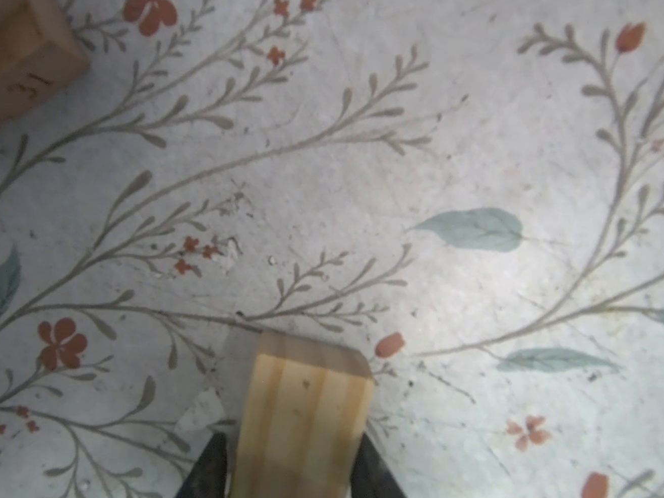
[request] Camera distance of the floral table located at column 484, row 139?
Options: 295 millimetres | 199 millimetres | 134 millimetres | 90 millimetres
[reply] 90 millimetres
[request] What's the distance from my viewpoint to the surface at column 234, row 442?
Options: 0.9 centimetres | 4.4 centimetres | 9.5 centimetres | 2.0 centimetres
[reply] 9.5 centimetres
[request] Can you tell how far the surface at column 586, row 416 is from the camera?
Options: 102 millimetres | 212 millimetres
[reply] 102 millimetres
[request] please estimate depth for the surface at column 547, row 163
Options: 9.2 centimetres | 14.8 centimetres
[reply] 9.2 centimetres
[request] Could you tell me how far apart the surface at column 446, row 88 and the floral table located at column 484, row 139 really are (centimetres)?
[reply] 1.5 centimetres
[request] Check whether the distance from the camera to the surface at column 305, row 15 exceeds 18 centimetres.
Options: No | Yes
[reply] No
